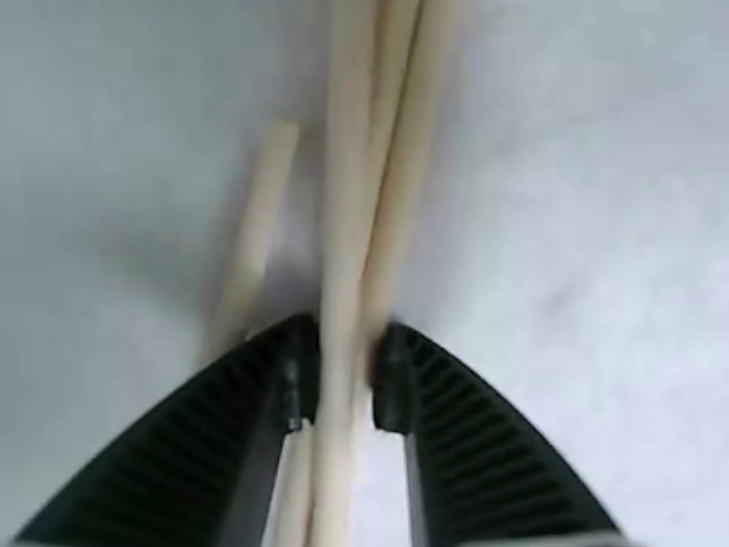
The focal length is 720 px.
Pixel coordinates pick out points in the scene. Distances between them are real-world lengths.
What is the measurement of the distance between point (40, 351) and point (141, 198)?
42 millimetres

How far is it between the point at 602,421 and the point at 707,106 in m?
0.07

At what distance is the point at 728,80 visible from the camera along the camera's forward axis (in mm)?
119

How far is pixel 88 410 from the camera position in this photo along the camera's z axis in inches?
6.15

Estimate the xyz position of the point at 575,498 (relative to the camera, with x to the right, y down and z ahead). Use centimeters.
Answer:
(2.7, 2.9, 9.2)

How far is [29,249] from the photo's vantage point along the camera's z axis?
5.49 inches

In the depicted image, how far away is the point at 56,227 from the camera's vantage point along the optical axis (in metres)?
0.14

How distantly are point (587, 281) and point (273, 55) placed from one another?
71 mm

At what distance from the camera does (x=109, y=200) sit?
135mm

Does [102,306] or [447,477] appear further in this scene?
[102,306]

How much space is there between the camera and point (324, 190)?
0.437ft

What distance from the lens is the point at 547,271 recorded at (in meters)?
0.14

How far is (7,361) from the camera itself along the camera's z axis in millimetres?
151

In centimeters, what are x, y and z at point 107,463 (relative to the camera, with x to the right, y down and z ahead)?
(-3.4, 2.5, 9.7)

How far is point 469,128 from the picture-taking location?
125 mm

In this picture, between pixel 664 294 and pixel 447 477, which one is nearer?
pixel 447 477

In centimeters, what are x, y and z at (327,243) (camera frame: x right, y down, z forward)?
(-0.7, -0.6, 13.4)

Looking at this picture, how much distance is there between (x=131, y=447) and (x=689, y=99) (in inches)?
4.09

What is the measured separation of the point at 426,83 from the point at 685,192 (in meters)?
0.05

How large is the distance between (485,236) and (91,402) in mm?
91
